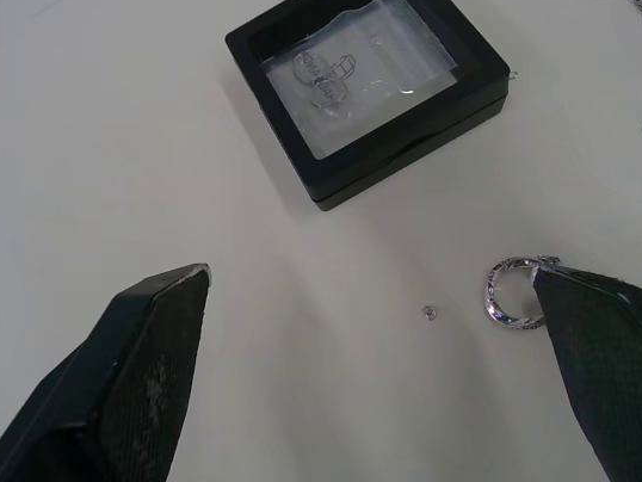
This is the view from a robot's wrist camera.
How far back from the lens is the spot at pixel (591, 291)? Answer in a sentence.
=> Measured from the camera, the spot at pixel (591, 291) is 7.8 centimeters away.
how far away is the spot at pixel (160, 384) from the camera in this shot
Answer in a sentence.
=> Relative to the camera, the spot at pixel (160, 384) sits at a depth of 7.3 centimeters.
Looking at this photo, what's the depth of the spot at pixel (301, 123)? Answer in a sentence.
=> The spot at pixel (301, 123) appears at a camera distance of 15.8 centimeters.
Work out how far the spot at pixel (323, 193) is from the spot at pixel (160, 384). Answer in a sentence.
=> The segment joining the spot at pixel (323, 193) and the spot at pixel (160, 384) has a length of 8.2 centimeters.
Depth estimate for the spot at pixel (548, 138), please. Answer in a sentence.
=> The depth of the spot at pixel (548, 138) is 14.2 centimeters.
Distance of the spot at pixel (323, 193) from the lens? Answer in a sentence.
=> The distance between the lens and the spot at pixel (323, 193) is 14.1 centimeters.
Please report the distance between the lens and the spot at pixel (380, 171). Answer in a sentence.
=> Relative to the camera, the spot at pixel (380, 171) sits at a depth of 14.5 centimeters.
